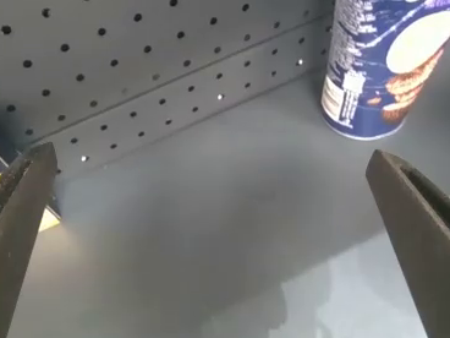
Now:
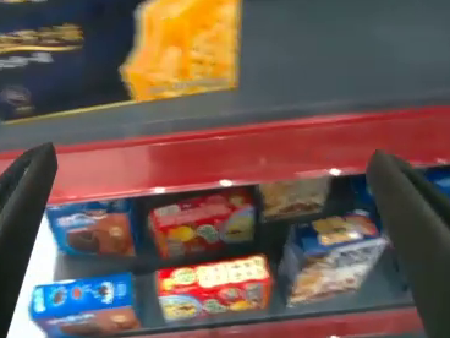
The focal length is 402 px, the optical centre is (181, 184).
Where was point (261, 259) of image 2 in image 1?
out of view
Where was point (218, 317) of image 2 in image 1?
out of view
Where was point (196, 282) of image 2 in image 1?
out of view
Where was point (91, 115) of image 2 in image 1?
out of view
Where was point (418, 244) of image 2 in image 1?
on the gripper
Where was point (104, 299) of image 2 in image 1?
out of view
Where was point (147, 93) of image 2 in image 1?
out of view
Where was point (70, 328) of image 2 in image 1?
out of view
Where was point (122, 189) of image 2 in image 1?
out of view
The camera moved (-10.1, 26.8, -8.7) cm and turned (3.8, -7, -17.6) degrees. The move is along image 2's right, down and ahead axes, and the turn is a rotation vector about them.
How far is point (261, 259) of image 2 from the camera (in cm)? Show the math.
Same point in image 1: out of view, so can't triangulate
Depth by eye ≈ 54.3 cm
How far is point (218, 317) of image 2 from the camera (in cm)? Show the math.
Same point in image 1: out of view, so can't triangulate
Depth by eye ≈ 56.7 cm
